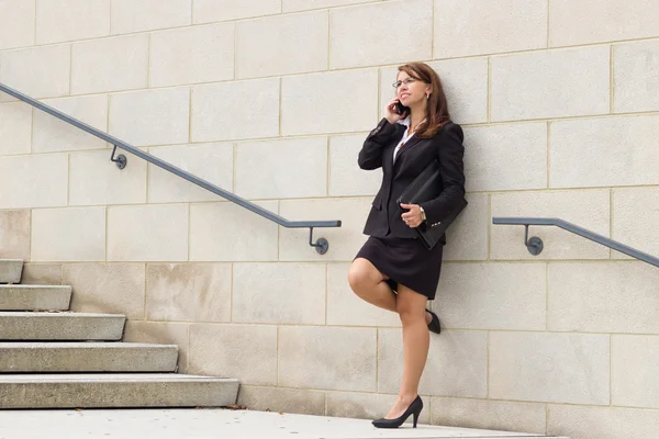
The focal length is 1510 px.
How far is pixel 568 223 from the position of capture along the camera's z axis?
6.31m

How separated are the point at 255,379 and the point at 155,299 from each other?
0.82 meters

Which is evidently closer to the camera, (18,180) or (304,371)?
(304,371)

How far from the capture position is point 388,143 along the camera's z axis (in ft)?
22.6

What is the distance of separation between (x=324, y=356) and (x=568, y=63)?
1894 mm

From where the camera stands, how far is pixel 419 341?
6608mm

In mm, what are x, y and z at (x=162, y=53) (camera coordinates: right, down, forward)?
(-904, -898, 8158)

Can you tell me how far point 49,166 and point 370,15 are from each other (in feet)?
7.68

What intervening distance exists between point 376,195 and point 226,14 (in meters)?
1.46

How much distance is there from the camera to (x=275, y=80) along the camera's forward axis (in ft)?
25.1

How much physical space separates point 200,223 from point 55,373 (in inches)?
43.9

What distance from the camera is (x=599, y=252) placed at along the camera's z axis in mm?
6401

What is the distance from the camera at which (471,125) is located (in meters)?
6.85

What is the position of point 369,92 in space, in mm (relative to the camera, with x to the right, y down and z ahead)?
(192, -608, 7252)

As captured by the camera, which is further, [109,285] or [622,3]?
[109,285]

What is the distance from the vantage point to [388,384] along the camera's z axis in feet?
23.3

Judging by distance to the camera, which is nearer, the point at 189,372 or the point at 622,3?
the point at 622,3

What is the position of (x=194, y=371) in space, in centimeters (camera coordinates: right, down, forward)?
(-70, 79, 789)

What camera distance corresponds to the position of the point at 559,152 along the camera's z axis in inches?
257

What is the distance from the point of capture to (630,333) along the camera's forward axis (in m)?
6.27

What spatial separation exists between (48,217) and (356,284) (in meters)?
2.59
